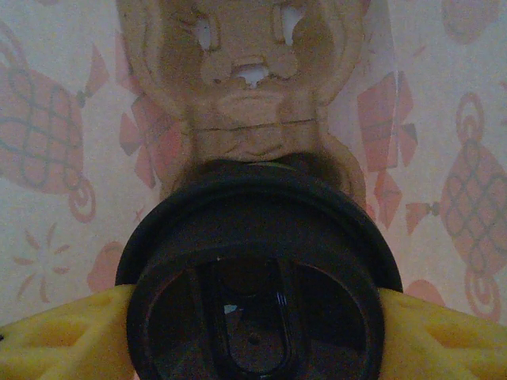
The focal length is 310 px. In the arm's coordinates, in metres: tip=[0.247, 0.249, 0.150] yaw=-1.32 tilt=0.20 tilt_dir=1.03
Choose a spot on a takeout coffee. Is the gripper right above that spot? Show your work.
Takeout coffee: at (253, 277)
Spot straight below the gripper: (257, 303)
Offset right in the image ≈ -0.001 m
Offset up in the image ≈ 0.012 m
Image right, in the arm's axes = (cos(yaw), sin(yaw)) = (cos(-1.32), sin(-1.32)) = (0.248, -0.969)
Image up, in the arm's axes = (-sin(yaw), cos(yaw)) = (0.969, 0.248)
Move = offset right * image right + offset up * image up = -0.001 * (0.248, -0.969) + 0.012 * (0.969, 0.248) = (0.011, 0.004) m
Target = tip + move = (0.247, 0.249) + (0.011, 0.004) = (0.258, 0.253) m
Length of the move = sqrt(0.011^2 + 0.004^2) = 0.012 m
Lined up (within 0.02 m)? 0.012 < 0.02, so yes
